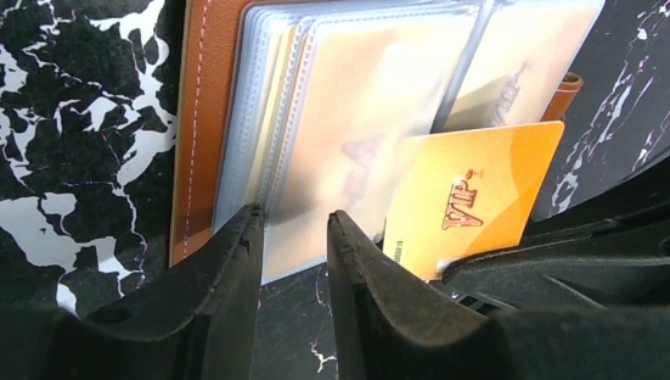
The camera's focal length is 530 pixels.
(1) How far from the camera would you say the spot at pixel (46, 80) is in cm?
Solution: 10.2
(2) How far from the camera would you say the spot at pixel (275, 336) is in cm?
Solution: 21.9
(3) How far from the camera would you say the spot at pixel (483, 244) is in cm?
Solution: 21.1
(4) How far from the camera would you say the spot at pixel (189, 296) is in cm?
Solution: 8.4
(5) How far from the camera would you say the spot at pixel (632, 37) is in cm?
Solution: 25.9
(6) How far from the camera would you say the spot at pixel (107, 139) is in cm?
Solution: 11.8
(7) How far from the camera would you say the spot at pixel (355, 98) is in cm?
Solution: 13.5
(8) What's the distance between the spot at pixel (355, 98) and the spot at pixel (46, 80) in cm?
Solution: 7.2
